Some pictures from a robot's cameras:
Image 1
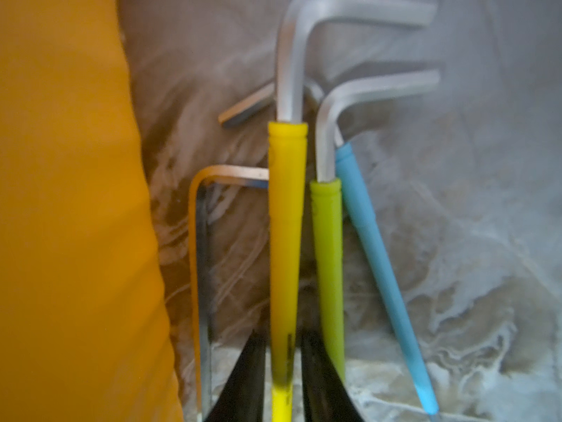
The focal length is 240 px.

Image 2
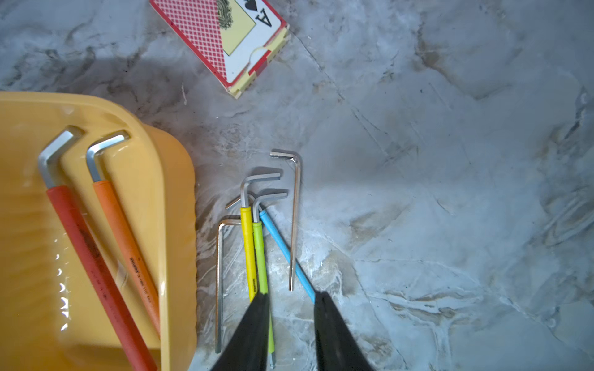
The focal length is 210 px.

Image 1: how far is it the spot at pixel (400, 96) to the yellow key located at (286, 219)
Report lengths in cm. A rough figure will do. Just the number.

4

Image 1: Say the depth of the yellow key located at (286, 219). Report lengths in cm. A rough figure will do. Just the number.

6

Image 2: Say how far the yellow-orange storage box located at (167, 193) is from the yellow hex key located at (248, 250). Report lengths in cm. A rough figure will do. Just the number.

8

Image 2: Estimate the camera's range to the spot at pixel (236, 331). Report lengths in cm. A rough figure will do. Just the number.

7

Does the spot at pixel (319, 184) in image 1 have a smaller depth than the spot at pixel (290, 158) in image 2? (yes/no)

yes

